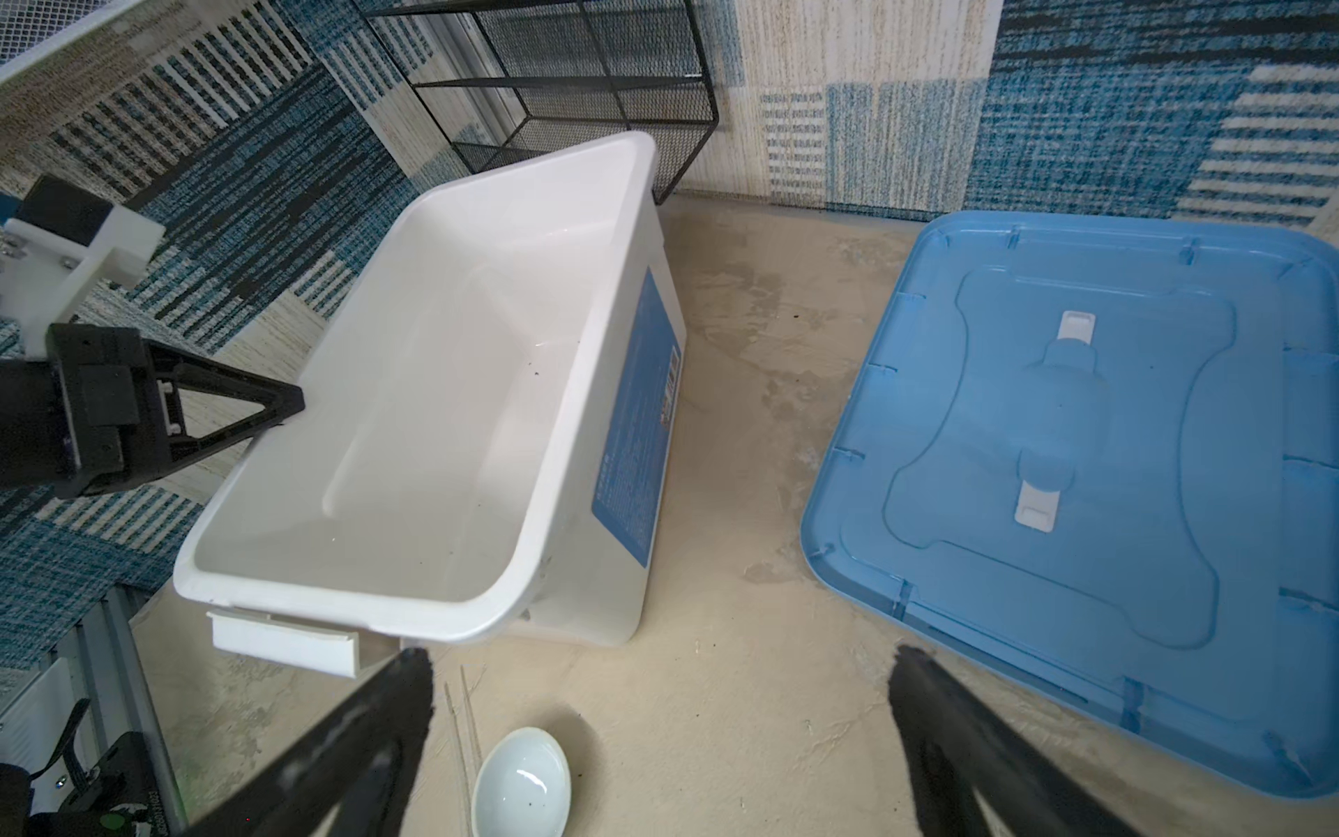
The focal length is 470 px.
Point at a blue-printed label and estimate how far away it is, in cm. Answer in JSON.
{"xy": [625, 507], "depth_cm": 28.7}
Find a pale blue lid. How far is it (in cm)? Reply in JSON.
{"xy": [1099, 379], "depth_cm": 31.2}
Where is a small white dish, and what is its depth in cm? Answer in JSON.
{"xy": [523, 789], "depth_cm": 29.7}
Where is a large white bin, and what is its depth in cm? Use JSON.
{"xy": [448, 507], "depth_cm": 39.6}
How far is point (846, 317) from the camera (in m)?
0.411
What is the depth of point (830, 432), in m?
0.356
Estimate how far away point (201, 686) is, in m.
0.430
